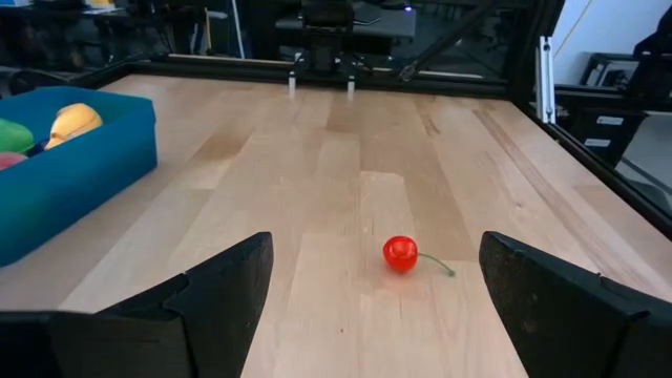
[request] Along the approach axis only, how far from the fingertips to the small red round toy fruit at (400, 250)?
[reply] 0.117 m
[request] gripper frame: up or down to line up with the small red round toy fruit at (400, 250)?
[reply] down
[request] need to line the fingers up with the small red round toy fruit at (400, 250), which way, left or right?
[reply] right
